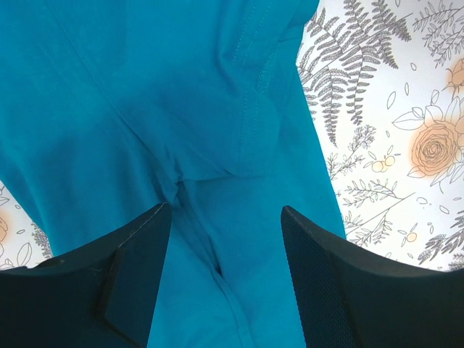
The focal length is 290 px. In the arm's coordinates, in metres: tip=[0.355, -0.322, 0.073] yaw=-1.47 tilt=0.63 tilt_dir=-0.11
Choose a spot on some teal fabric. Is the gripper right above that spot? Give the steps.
Teal fabric: pixel (139, 104)
Spot straight below the gripper: (213, 183)
Offset right in the image ≈ -0.047 m
Offset up in the image ≈ 0.053 m
Image right, in the arm's axes = (cos(yaw), sin(yaw)) = (cos(-1.47), sin(-1.47)) = (0.101, -0.995)
Image up, in the arm's axes = (-sin(yaw), cos(yaw)) = (0.995, 0.101)
Move = offset right × image right + offset up × image up = -0.047 × (0.101, -0.995) + 0.053 × (0.995, 0.101) = (0.048, 0.052) m
Goal = tip + move = (0.355, -0.322) + (0.048, 0.052) = (0.403, -0.270) m
Length of the move = √(0.048² + 0.052²) = 0.071 m
Lined up (within 0.02 m)? 0.071 ≥ 0.02, so no
